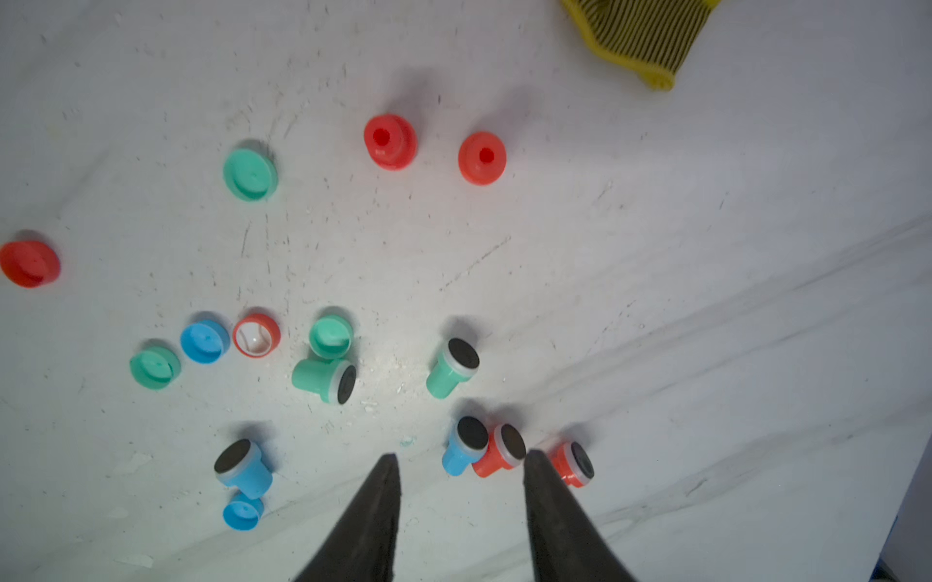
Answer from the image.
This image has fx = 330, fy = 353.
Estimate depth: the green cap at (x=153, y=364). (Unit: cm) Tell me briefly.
Maybe 21.7 centimetres.

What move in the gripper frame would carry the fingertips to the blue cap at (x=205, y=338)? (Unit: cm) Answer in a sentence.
It's 16.8 centimetres to the left, 3.7 centimetres down and 11.2 centimetres forward.

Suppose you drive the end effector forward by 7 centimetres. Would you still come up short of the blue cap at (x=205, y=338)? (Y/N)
Y.

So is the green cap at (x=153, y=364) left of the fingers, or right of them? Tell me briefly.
My answer: left.

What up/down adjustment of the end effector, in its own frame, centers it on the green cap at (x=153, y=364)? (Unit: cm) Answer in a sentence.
Shift 5.4 centimetres down.

